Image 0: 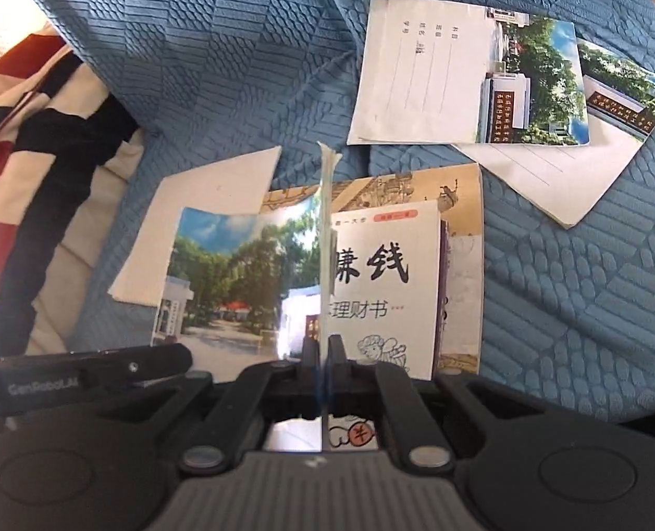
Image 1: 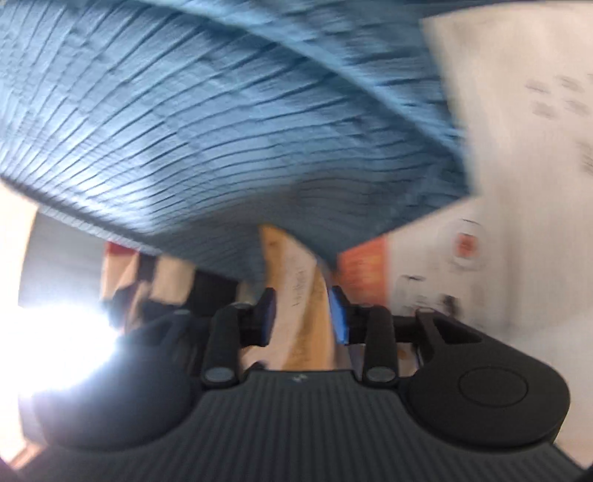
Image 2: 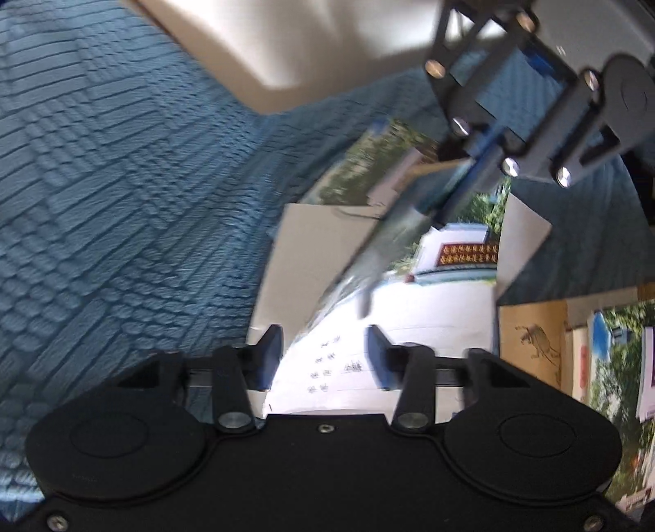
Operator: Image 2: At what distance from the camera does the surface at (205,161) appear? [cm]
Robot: Around 24.0cm
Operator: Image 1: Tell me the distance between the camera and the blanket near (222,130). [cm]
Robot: Around 15.1cm
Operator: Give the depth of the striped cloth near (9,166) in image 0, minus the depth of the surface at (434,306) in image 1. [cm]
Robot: 26.2cm
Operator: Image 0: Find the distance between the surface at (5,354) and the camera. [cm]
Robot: Around 33.7cm
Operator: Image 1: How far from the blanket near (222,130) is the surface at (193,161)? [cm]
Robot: Around 4.2cm
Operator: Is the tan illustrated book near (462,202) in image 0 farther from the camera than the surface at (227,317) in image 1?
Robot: Yes
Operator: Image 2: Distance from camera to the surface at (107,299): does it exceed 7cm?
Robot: Yes
